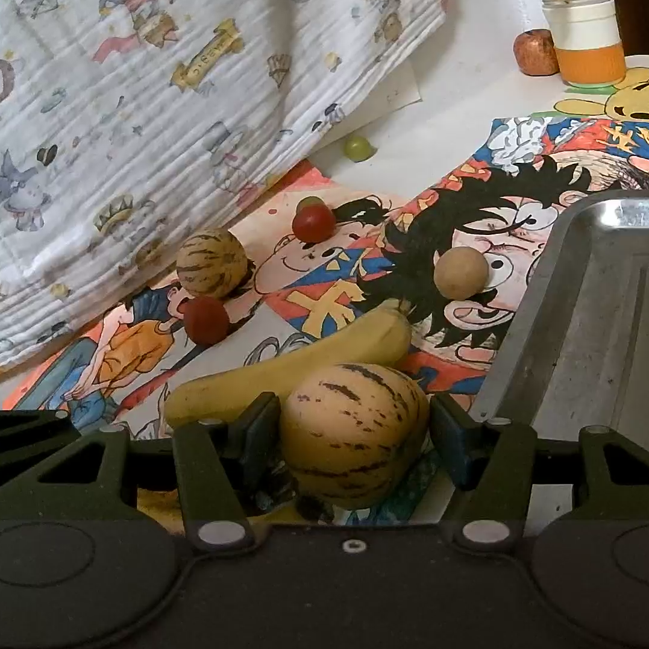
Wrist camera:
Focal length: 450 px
Which side of the striped tan melon near (354, 437) is the round brown fruit near (461, 273) not on, left or right? Answer: Left.
If the photo were mistakenly rotated 180 degrees and then flipped left-to-right, which side of centre would the hanging cloth near (109, 60) be on, right or left? Answer: Left.
If you stood in front of the camera facing into its lens, which hand would be on the side of the round brown fruit near (461, 273): left or right? Answer: Left.
